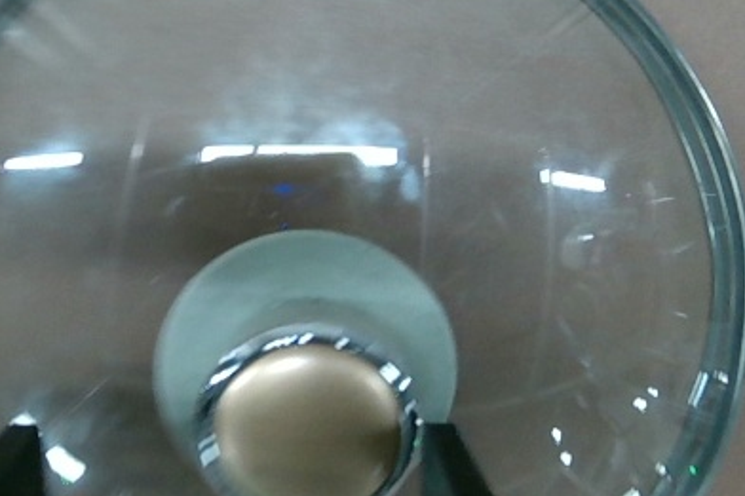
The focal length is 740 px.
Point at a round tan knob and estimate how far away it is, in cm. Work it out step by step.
Pixel: (308, 417)
Edges: (215, 431), (401, 431)
Size in pixels = 401 - 215 = 186 px
Actual size ~ 3.5 cm
Depth = focal length * actual size / size in pixels = 740 * 3.5 / 186 = 13.9 cm
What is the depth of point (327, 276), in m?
0.156
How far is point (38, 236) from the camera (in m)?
0.205
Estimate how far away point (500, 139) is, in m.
0.201
